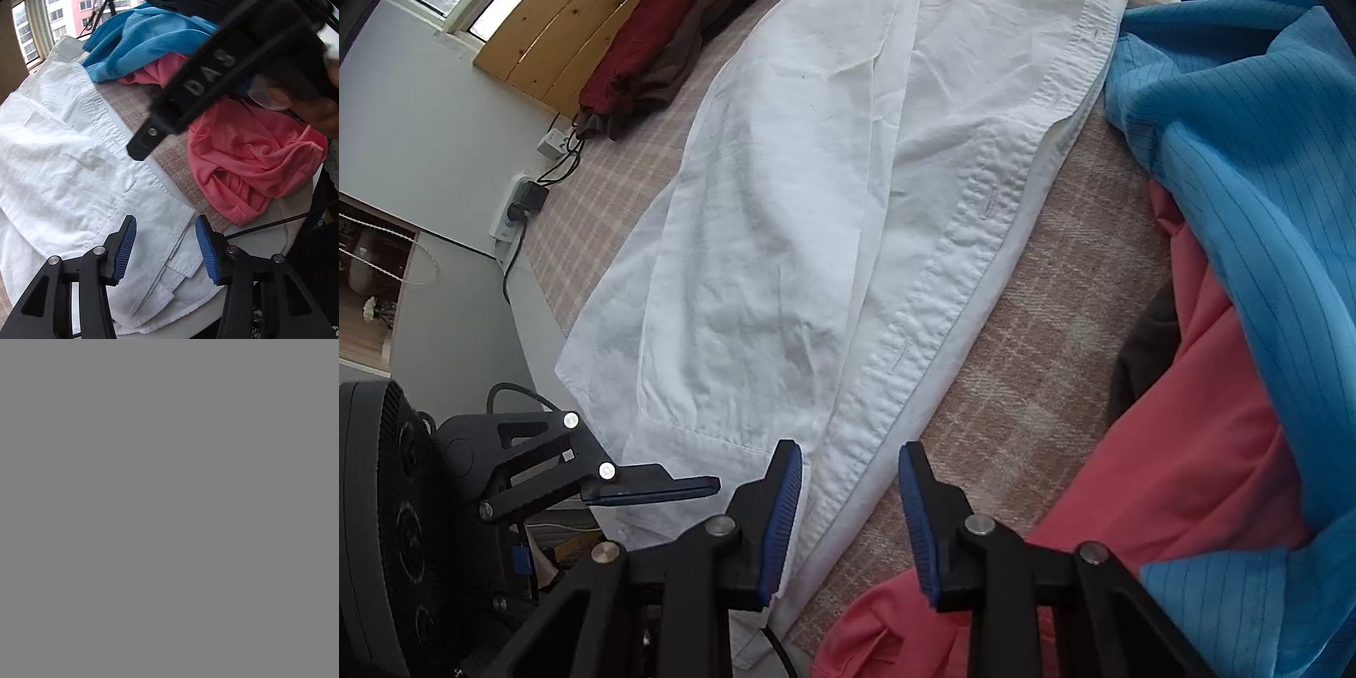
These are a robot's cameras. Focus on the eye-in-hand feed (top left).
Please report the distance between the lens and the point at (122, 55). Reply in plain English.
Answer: 18.9 centimetres, roughly.
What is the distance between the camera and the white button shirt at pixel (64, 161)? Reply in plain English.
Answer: The depth is 13.3 centimetres.
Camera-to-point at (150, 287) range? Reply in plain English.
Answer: Its depth is about 10.4 centimetres.
